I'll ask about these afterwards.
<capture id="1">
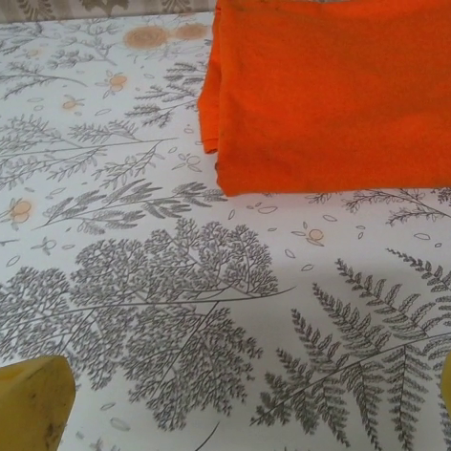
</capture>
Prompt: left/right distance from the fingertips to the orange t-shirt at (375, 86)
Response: right by 0.083 metres

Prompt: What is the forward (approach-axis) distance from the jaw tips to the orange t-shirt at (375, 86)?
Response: 0.198 metres

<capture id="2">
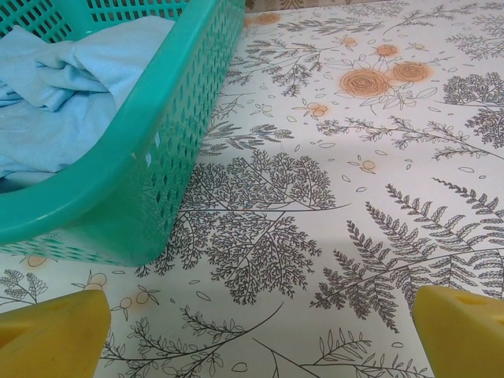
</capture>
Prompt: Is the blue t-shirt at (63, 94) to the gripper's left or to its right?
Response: left

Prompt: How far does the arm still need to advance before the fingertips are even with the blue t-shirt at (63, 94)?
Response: 0.139 metres

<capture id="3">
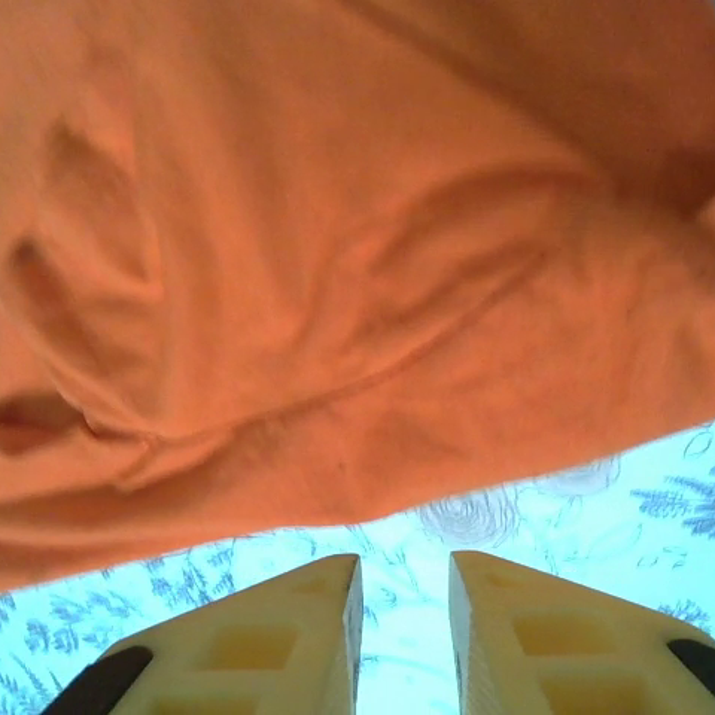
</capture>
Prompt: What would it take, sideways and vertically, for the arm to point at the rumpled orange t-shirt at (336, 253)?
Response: left by 0.019 metres, then up by 0.027 metres

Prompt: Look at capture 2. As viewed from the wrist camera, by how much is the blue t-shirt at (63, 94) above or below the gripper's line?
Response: up by 0.040 metres

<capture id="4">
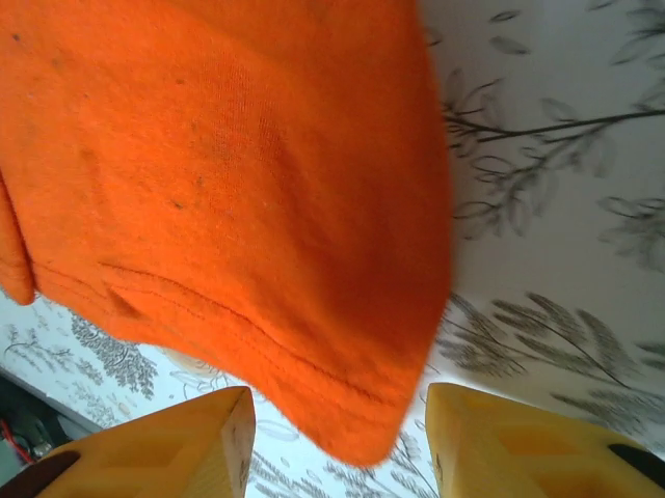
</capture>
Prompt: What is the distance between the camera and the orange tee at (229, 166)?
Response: 0.099 metres

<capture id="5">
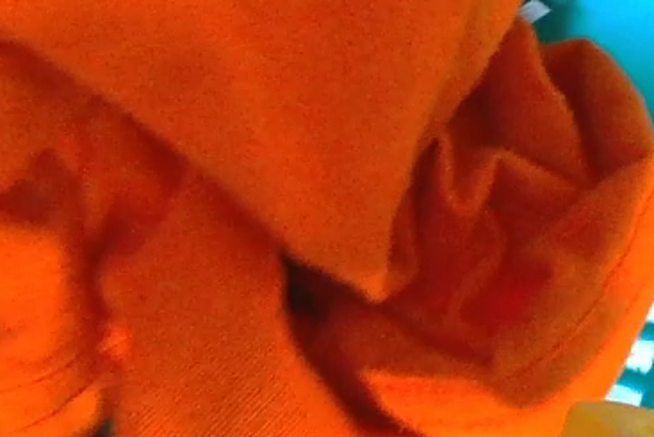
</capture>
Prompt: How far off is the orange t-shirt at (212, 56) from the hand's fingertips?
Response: 0.051 metres

